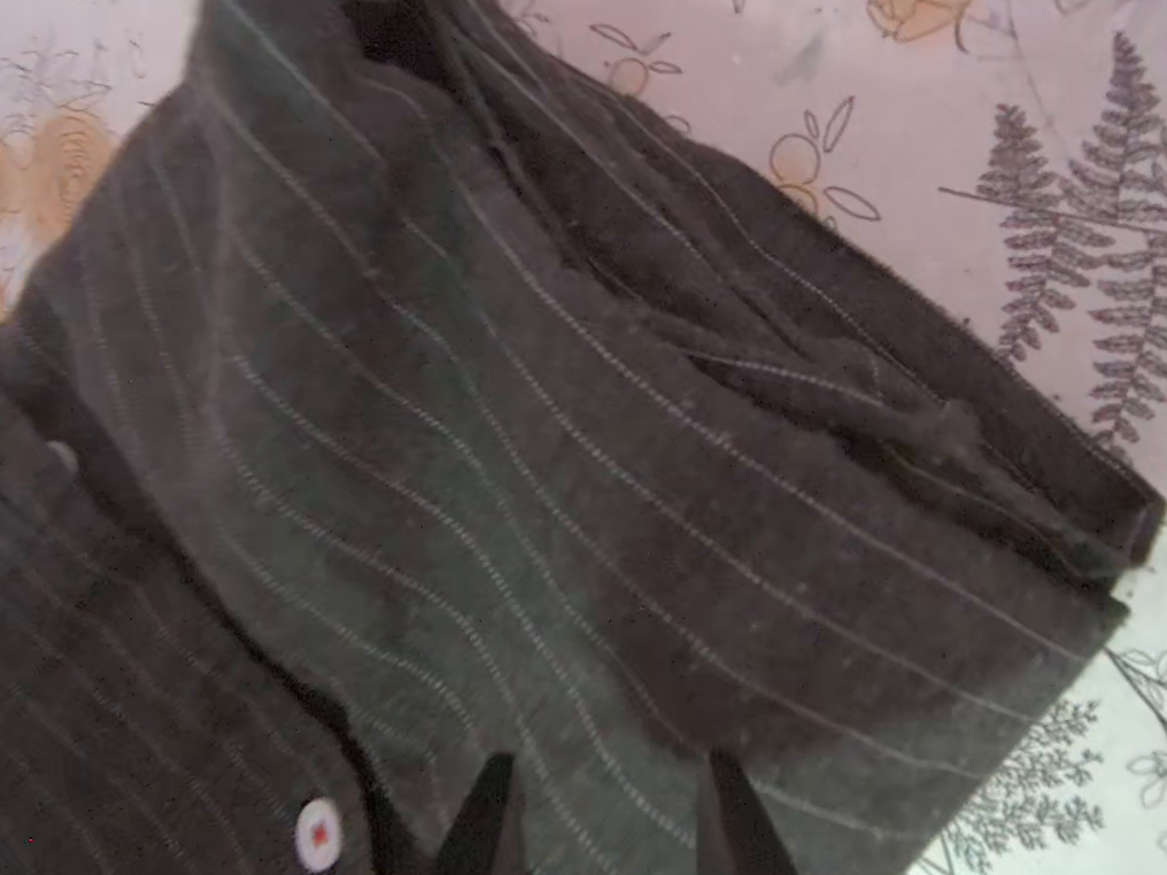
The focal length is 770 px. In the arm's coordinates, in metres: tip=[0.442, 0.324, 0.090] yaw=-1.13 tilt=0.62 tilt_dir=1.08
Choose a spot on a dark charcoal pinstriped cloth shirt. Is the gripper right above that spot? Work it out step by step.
Dark charcoal pinstriped cloth shirt: at (97, 659)
Going straight down, the gripper lands at: (645, 746)
Gap right in the image: about -0.116 m
Gap up in the image: about -0.004 m
Image right, in the arm's axes = (cos(yaw), sin(yaw)) = (cos(-1.13), sin(-1.13)) = (0.427, -0.904)
Image up, in the arm's axes = (-sin(yaw), cos(yaw)) = (0.904, 0.427)
Move = gap right * image right + gap up * image up = -0.116 * (0.427, -0.904) + (-0.004) * (0.904, 0.427) = (-0.053, 0.103) m
New position = tip + move = (0.442, 0.324) + (-0.053, 0.103) = (0.389, 0.427) m
Distance to move = sqrt((-0.053)^2 + 0.103^2) = 0.116 m
Lined up (within 0.02 m)? 0.116 >= 0.02, so no
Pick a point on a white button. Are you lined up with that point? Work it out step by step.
White button: at (318, 836)
Going straight down, the gripper lands at: (645, 746)
Gap right in the image: about -0.068 m
Gap up in the image: about -0.031 m
Image right, in the arm's axes = (cos(yaw), sin(yaw)) = (cos(-1.13), sin(-1.13)) = (0.427, -0.904)
Image up, in the arm's axes = (-sin(yaw), cos(yaw)) = (0.904, 0.427)
Move = gap right * image right + gap up * image up = -0.068 * (0.427, -0.904) + (-0.031) * (0.904, 0.427) = (-0.057, 0.048) m
New position = tip + move = (0.442, 0.324) + (-0.057, 0.048) = (0.385, 0.372) m
Distance to move = sqrt((-0.057)^2 + 0.048^2) = 0.075 m
Lined up (within 0.02 m)? 0.075 >= 0.02, so no
